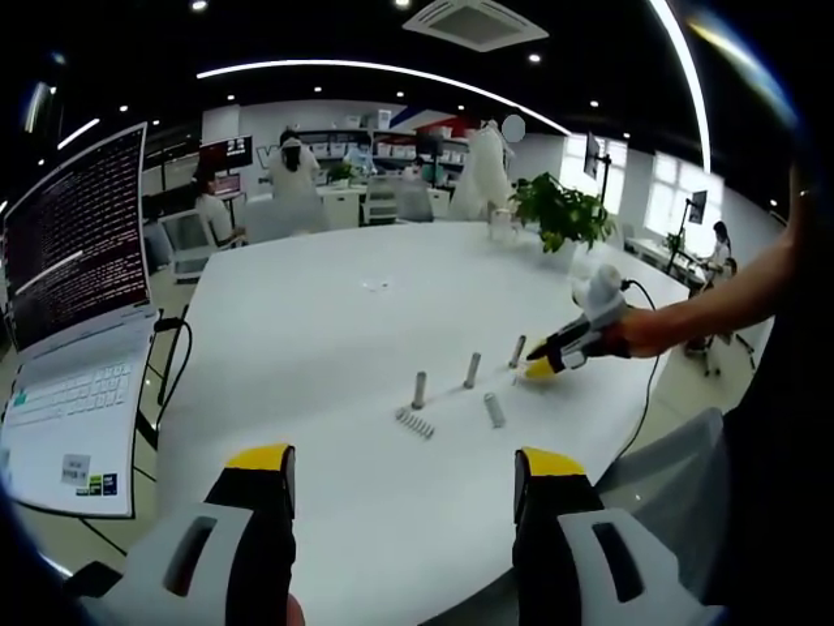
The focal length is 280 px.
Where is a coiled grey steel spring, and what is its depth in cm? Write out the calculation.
Location: (407, 417)
Edges: (398, 412), (432, 435)
Apparent size = √((432 − 398)² + (435 − 412)²) = 41 px
Actual size ≈ 5.2 cm
Depth = focal length × actual size / apparent size = 280 × 5.2 / 41 = 35.5 cm
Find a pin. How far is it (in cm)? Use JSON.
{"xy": [476, 357], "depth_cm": 36.2}
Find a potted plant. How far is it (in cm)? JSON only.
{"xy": [571, 218], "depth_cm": 73.9}
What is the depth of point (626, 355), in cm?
30.2
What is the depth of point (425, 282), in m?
0.69
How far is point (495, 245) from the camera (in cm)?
106.3
